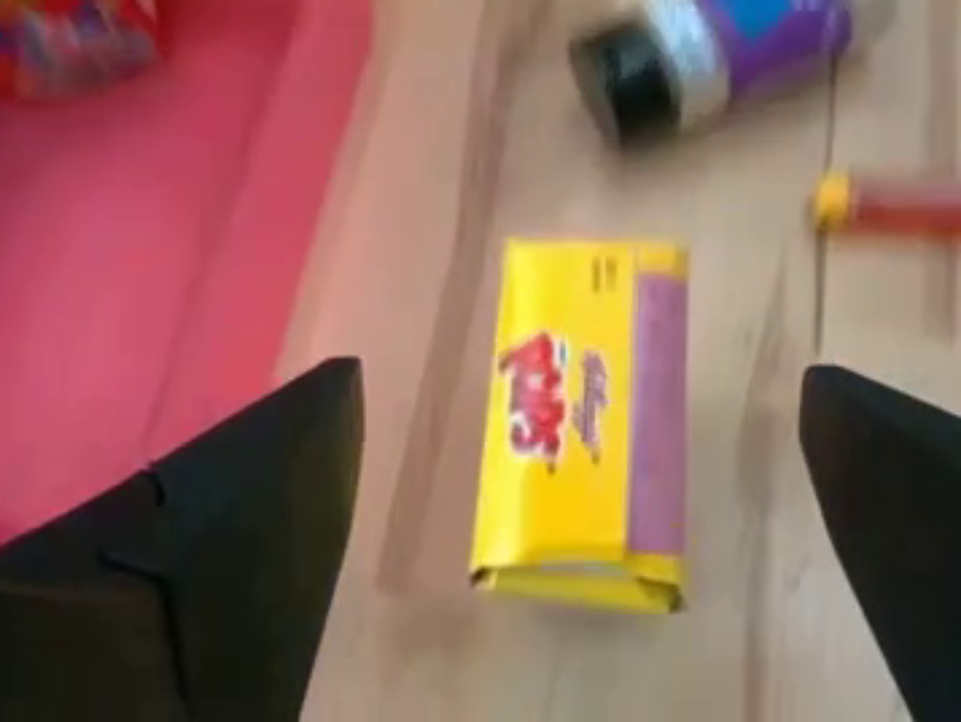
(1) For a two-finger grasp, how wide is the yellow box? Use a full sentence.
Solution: The yellow box measures 3.9 cm across.
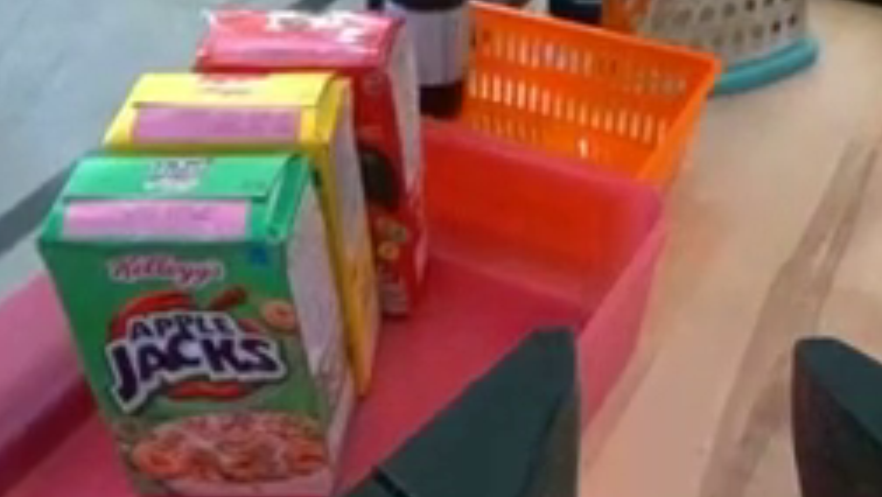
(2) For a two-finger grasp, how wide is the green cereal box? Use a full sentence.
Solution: The green cereal box measures 8.1 cm across.
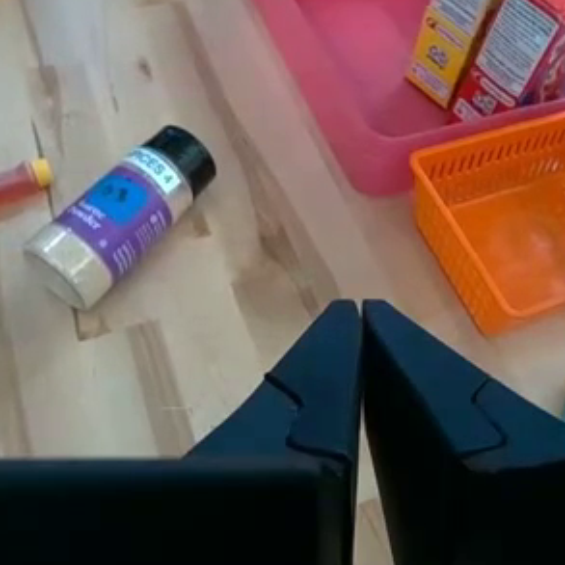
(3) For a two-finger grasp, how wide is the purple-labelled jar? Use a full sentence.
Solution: The purple-labelled jar measures 4.4 cm across.
